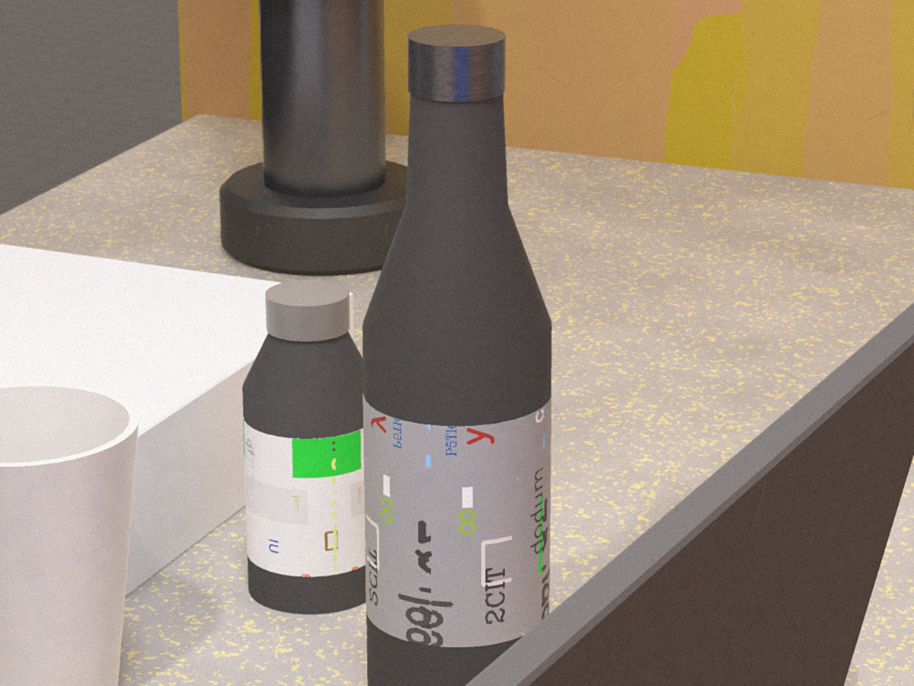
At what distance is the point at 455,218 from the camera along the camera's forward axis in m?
0.84

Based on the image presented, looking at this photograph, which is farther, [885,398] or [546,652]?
[885,398]

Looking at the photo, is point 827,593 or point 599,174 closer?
point 827,593

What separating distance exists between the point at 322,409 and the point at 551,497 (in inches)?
6.25

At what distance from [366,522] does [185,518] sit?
173 mm

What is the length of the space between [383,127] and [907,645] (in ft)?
1.67

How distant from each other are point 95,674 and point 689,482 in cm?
29.8

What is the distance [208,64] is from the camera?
1651 mm

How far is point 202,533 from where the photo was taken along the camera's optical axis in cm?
105.4

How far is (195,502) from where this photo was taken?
1.04 m

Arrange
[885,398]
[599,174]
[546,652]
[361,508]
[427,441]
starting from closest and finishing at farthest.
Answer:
[546,652], [885,398], [427,441], [361,508], [599,174]

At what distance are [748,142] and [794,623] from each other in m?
0.93

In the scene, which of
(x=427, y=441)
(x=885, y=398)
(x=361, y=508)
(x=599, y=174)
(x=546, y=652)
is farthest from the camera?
(x=599, y=174)

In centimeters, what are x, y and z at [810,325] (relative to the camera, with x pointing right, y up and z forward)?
(16.6, 0.8, 129.0)

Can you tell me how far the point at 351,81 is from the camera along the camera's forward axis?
1.35 m

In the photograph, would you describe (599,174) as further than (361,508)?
Yes

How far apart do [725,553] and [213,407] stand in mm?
521

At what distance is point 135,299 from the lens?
3.747ft

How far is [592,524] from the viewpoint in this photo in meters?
1.07

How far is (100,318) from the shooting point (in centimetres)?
111.9

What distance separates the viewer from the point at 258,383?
973 millimetres

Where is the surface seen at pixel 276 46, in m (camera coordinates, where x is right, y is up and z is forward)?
(-0.089, 0.145, 1.351)

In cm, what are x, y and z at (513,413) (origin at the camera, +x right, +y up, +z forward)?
(1.8, -2.2, 85.2)
